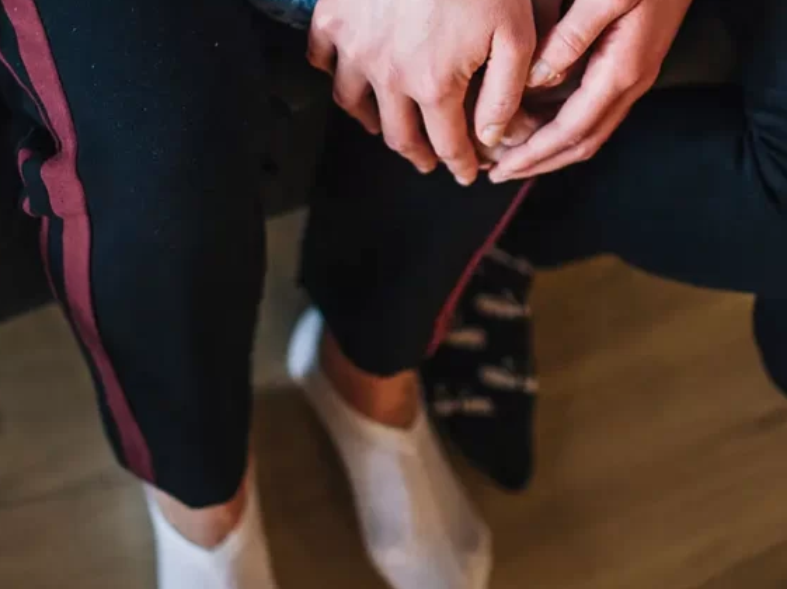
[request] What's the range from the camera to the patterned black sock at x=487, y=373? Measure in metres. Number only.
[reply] 1.207
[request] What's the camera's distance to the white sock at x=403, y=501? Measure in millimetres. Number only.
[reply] 1114
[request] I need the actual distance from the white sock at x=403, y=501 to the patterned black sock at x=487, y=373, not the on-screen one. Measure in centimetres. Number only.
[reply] 13.1
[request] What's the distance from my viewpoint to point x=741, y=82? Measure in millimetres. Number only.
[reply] 978
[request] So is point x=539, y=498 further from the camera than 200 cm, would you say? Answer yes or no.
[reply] no
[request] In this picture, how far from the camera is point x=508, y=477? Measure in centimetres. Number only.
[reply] 118.3
